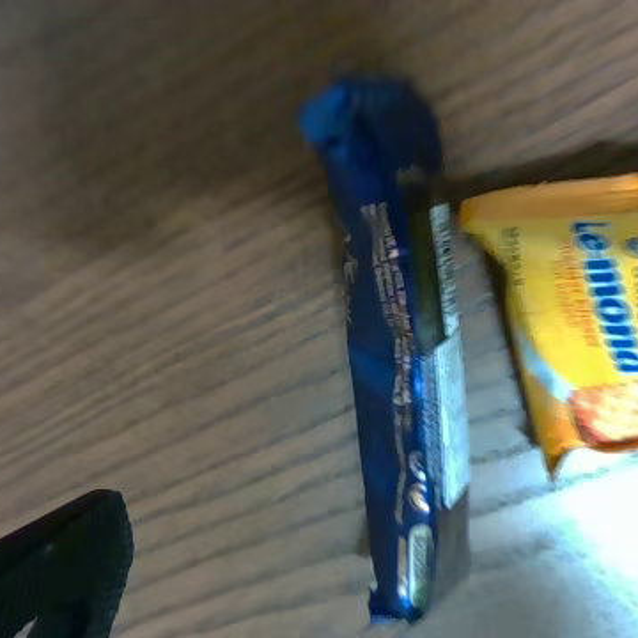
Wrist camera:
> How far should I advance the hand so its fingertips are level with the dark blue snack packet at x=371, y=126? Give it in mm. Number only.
59
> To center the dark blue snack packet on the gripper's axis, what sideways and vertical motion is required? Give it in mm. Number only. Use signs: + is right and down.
-3, -55
